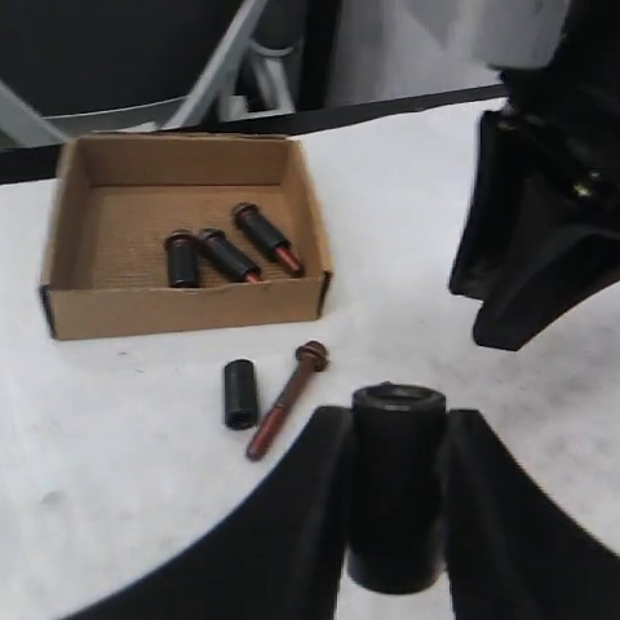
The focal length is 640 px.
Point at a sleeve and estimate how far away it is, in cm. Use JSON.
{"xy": [397, 518], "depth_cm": 10.7}
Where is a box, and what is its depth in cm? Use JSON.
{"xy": [185, 311], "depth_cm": 35.7}
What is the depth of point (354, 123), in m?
0.61
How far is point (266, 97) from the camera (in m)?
1.04
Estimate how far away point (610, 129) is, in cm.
19.1
